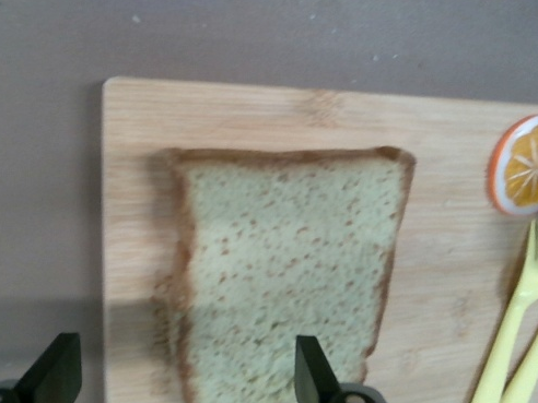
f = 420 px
1. What is the lateral distance, with direction, from the gripper tips to the bare speckled bread slice at (288, 276)? Answer in a sentence.
The TCP must translate sideways to align with the bare speckled bread slice at (288, 276), by 43 mm right.
2. What's the approach distance from the fingertips to the bare speckled bread slice at (288, 276)? Answer in a sentence.
To be level with the bare speckled bread slice at (288, 276), the gripper must still advance 35 mm.
3. What vertical jog, in the gripper frame, puts the fingertips in line with the bare speckled bread slice at (288, 276)? Answer in a sentence.
In the eye-in-hand camera, the up/down gap between the gripper's aim and the bare speckled bread slice at (288, 276) is 18 mm up.
